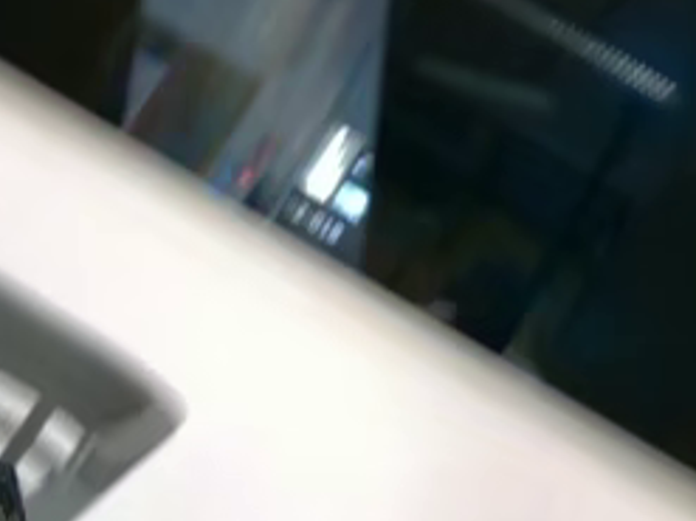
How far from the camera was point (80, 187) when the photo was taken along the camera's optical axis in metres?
0.665

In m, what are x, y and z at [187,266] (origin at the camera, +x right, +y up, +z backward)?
(-0.115, -0.003, -0.665)

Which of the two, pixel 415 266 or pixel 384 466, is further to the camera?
pixel 415 266

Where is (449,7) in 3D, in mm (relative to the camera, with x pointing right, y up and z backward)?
(82, 205, -723)

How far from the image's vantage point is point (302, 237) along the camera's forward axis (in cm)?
69.6

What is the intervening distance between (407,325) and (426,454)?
93mm

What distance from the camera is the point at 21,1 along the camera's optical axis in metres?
0.721

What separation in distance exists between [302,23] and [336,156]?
110mm

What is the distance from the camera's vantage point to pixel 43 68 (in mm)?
720

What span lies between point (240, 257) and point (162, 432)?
11.07 inches

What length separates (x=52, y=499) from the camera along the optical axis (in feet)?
0.933

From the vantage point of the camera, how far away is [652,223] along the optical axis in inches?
28.49

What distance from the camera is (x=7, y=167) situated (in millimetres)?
664

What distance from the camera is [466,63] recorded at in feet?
2.373

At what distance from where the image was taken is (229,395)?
66.3 centimetres

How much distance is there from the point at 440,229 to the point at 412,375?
0.122 meters

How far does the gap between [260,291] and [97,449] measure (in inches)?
13.81

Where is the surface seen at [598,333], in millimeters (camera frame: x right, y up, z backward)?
(197, -57, -720)

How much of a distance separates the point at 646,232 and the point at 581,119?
10.4 centimetres

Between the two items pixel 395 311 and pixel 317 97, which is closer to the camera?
pixel 395 311
